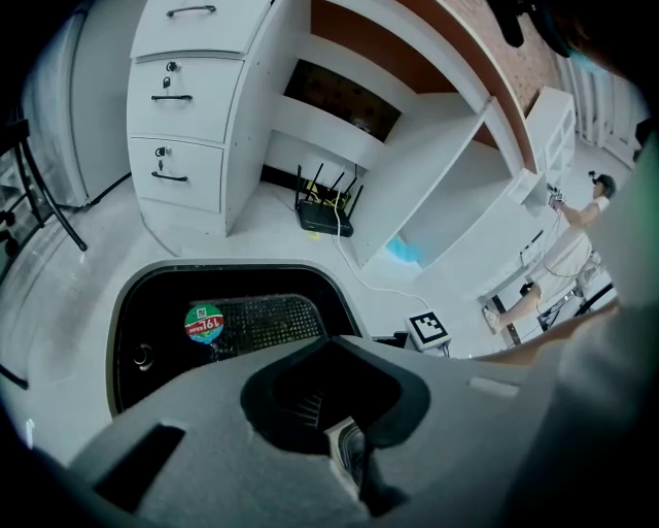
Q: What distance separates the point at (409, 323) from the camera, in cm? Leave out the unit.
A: 22.3
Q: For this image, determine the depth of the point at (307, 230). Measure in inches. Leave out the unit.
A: 25.2
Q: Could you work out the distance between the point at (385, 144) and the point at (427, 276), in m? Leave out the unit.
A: 0.763
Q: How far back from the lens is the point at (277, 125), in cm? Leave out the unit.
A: 51.6
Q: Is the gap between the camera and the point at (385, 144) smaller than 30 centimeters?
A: no
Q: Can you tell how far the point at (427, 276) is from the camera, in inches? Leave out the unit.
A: 33.3
